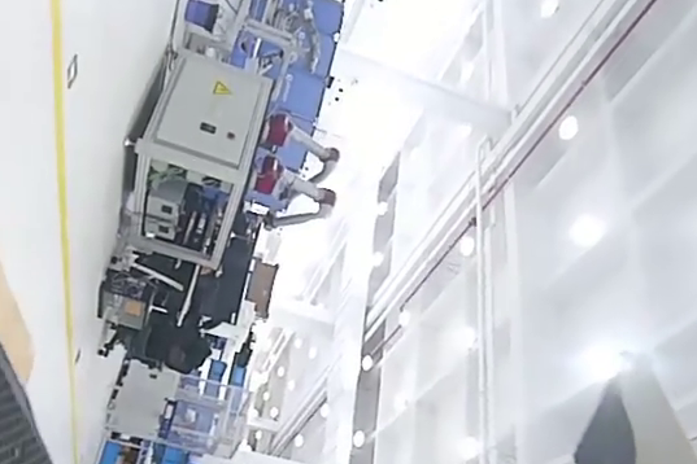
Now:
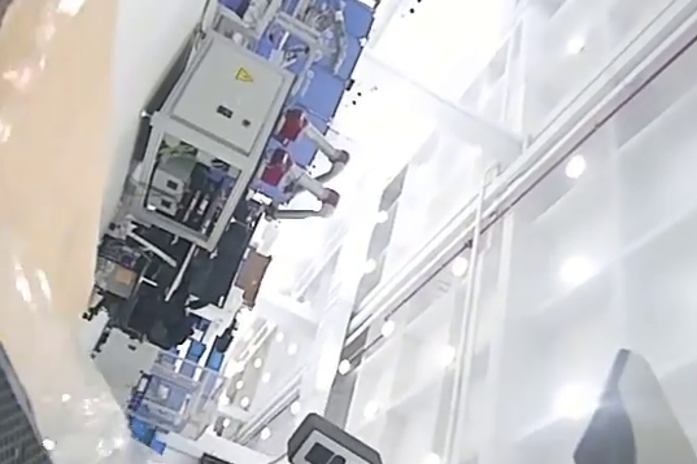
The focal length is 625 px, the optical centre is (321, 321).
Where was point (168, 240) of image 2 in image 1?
[171, 265]
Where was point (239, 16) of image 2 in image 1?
[208, 30]
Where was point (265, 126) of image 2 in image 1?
[250, 136]
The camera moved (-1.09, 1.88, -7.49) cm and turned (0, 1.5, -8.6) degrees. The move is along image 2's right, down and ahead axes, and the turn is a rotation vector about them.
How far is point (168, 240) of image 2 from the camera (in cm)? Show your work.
Same point in image 1: (171, 265)
Lens distortion: small
Without the rotation = (171, 265) rotated by (0, -1.5, 8.6) degrees = (164, 241)
Disparity in x = 164 - 168 = -4 px, too small to triangulate
Depth by eye ~ 541.8 cm
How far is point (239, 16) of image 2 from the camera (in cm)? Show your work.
Same point in image 1: (208, 30)
Lens distortion: small
Without the rotation = (208, 30) rotated by (0, -1.5, 8.6) degrees = (236, 14)
Disparity in x = 236 - 239 = -3 px, too small to triangulate
Depth by eye ~ 560.5 cm
